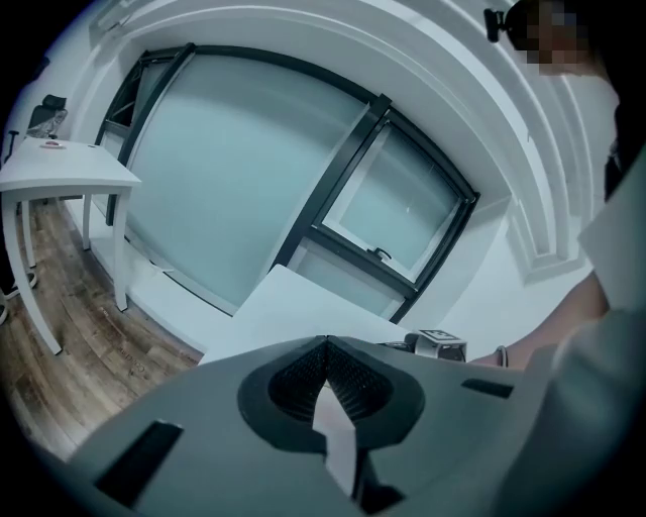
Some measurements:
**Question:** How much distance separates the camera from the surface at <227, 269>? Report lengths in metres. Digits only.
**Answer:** 0.892

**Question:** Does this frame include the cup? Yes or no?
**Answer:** No

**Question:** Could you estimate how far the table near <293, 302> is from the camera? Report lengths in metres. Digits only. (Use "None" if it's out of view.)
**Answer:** 0.395

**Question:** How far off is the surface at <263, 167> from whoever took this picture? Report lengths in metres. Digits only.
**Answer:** 0.732

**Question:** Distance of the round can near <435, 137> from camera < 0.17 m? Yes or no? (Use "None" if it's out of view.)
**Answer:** None

